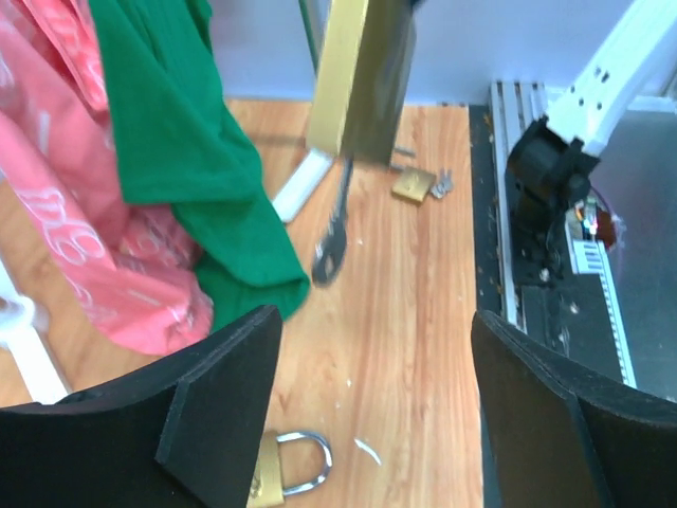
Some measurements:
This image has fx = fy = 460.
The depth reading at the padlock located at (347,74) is 98 millimetres.
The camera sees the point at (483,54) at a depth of 732 millimetres.
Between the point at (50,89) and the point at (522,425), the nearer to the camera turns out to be the point at (522,425).
